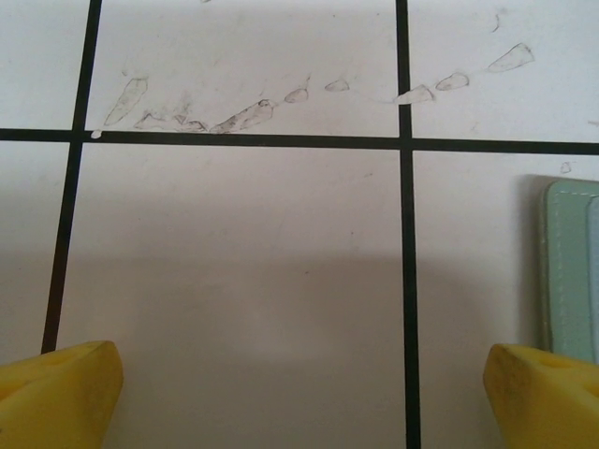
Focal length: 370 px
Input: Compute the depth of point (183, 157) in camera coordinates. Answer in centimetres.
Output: 11.1 centimetres.
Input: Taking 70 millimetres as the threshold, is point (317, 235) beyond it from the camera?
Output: Yes.
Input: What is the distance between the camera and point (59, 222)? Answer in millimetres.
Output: 107 millimetres.
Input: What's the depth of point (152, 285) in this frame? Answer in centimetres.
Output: 10.4 centimetres.
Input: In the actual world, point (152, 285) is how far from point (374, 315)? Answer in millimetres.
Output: 63 millimetres.
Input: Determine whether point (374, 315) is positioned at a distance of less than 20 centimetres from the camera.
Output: Yes.
